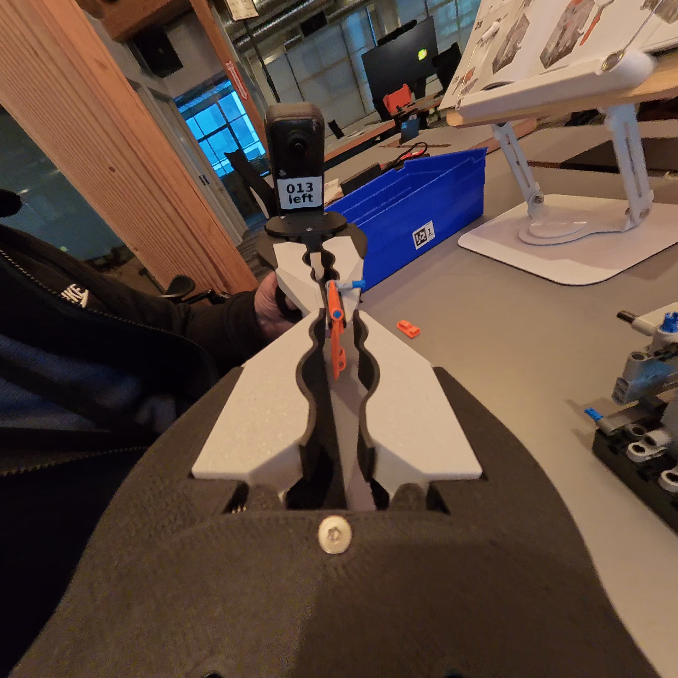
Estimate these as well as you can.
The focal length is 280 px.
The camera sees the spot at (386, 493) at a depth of 21.6 cm.
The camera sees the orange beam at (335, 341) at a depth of 15.7 cm.
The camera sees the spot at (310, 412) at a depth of 7.8 cm.
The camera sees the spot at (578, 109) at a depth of 25.0 cm.
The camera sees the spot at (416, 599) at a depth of 4.2 cm.
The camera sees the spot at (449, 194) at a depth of 44.6 cm.
